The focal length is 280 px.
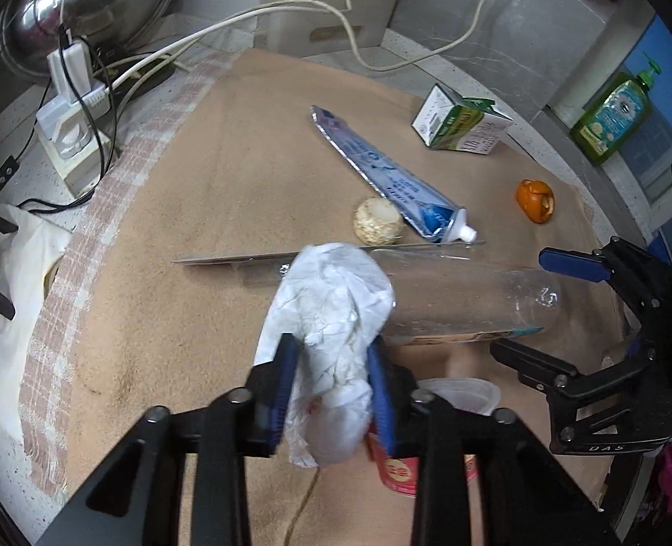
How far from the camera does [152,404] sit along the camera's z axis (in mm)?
114

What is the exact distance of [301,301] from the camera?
11.2cm

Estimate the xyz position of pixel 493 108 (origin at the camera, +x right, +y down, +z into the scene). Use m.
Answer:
(0.182, -0.188, 0.242)

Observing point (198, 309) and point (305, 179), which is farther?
point (305, 179)

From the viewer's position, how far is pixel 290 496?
113 millimetres

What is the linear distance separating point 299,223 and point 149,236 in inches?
4.04

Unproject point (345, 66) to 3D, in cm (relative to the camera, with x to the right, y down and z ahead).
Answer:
(1.7, -31.0, 33.6)

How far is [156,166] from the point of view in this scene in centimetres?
17.4

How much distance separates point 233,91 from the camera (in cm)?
22.8

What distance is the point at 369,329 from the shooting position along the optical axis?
106mm

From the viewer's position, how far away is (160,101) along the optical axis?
8.58 inches

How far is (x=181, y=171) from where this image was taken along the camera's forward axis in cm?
17.7

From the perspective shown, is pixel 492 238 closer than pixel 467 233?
No

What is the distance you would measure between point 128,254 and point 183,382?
9.0 cm

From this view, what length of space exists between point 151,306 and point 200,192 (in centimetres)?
8.7

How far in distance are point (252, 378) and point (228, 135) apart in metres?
0.199

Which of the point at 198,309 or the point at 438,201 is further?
the point at 438,201

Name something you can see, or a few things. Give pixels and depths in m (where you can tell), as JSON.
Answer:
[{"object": "thin silver strip", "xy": [236, 259], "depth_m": 0.155}, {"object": "clear plastic bottle", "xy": [467, 303]}, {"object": "green soap bottle", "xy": [613, 117]}, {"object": "crumpled white tissue", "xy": [334, 313], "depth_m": 0.107}]
